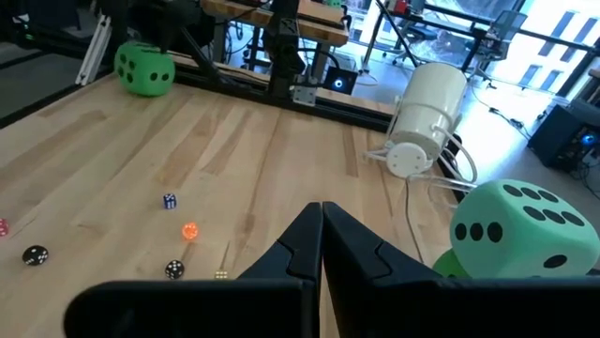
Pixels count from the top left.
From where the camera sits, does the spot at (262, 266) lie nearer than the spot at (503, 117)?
yes
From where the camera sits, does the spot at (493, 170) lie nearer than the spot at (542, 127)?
yes
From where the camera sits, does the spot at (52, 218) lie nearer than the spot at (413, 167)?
yes
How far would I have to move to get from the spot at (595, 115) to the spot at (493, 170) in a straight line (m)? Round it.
1.3 metres
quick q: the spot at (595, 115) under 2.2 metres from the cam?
no
